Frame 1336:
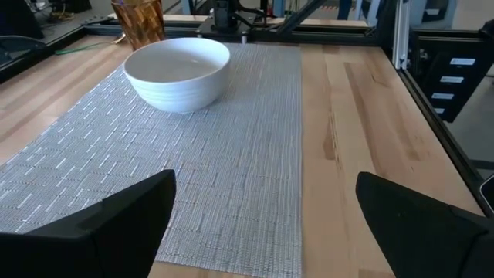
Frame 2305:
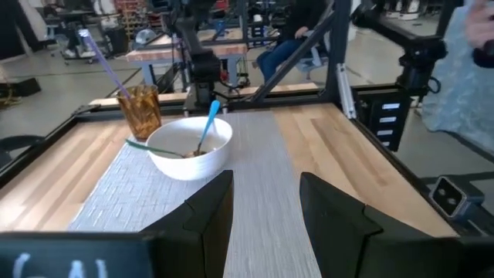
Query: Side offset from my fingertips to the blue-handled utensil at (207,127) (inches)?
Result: left 3.8
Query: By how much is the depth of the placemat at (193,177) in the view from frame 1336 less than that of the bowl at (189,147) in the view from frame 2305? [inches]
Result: 8.8
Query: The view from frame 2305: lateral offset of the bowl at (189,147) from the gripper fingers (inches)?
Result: left 5.3
